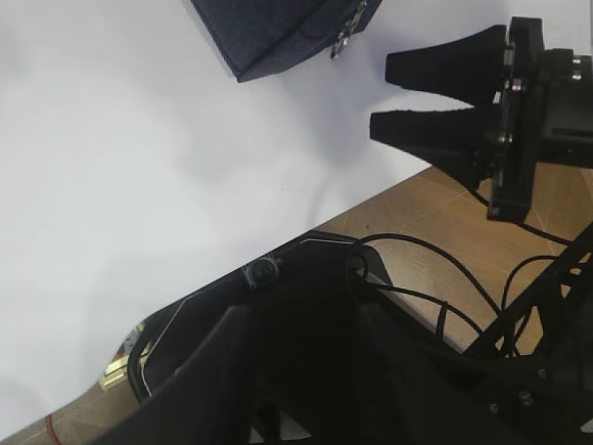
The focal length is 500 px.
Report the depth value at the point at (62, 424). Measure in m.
1.071 m
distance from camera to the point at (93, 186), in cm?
32.3 cm
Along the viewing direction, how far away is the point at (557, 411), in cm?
34.4 cm
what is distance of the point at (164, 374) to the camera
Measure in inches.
37.2 in
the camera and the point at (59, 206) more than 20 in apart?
no
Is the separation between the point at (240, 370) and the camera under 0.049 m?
no
